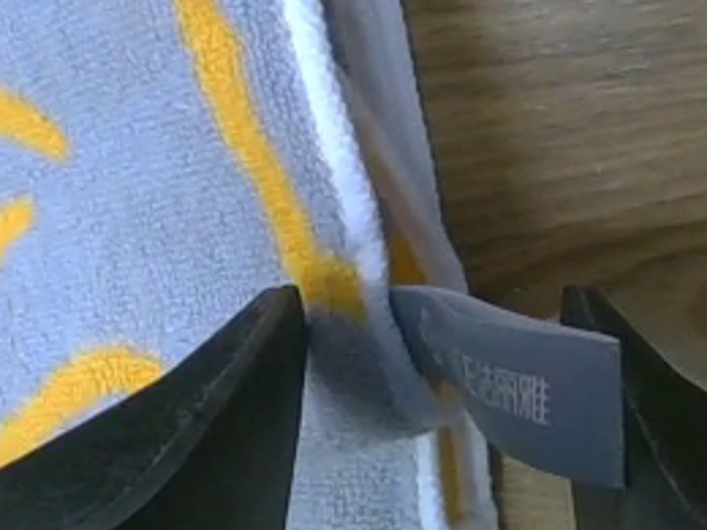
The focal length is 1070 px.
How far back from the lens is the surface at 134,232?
6.9 inches.
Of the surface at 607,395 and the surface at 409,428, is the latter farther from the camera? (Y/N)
Y.
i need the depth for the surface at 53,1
6.6 inches.
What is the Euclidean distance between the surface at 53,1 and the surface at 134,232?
1.5 inches.
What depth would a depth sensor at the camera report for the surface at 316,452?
7.1 inches.
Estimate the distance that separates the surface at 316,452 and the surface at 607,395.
3.4 inches.
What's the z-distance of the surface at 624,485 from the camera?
3.4 inches.
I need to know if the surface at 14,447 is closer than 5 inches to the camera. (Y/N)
N.
